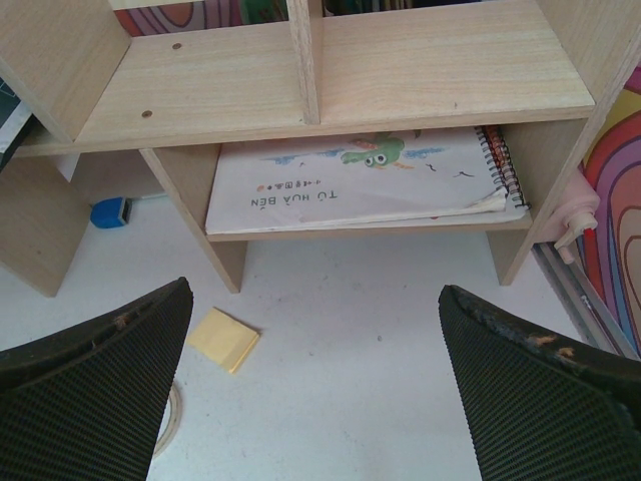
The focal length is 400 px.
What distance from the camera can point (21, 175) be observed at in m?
0.472

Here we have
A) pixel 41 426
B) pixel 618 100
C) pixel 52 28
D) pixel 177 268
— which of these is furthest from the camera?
pixel 177 268

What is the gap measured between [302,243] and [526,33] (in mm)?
328

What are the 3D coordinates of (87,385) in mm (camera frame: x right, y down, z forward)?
(-49, 30, 83)

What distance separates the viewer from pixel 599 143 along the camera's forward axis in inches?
16.98

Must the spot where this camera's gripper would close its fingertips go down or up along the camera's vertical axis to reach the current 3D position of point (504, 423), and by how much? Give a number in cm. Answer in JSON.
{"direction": "down", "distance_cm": 2.7}

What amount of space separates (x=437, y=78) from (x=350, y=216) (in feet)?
0.450

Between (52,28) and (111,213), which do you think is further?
(111,213)

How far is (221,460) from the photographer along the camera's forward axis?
0.390m

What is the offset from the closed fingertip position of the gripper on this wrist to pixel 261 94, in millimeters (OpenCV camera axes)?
(-42, -132, 152)

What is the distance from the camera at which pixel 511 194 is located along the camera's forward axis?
36.4 cm

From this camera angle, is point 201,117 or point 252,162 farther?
point 252,162

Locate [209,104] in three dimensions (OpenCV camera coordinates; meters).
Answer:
(-0.084, -0.107, 0.303)

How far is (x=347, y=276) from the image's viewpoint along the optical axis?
1.609 ft

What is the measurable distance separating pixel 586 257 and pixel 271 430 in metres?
0.435

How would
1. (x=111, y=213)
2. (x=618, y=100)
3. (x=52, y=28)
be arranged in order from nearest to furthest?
(x=52, y=28) → (x=618, y=100) → (x=111, y=213)

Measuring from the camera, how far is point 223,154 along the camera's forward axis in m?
0.433

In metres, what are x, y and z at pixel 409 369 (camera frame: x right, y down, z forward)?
(0.095, 0.132, 0.420)

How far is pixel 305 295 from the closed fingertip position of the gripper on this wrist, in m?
0.336

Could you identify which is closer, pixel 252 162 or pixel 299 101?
pixel 299 101

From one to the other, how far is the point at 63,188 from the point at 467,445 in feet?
1.919

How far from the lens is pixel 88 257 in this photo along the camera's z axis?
0.552 metres

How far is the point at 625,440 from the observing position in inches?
2.40

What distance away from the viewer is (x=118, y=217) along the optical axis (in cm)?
56.3

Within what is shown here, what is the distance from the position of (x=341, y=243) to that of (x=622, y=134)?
12.71 inches

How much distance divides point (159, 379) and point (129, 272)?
1.506ft

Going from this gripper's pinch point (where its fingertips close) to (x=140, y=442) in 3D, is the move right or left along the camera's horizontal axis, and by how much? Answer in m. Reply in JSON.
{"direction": "left", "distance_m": 0.048}
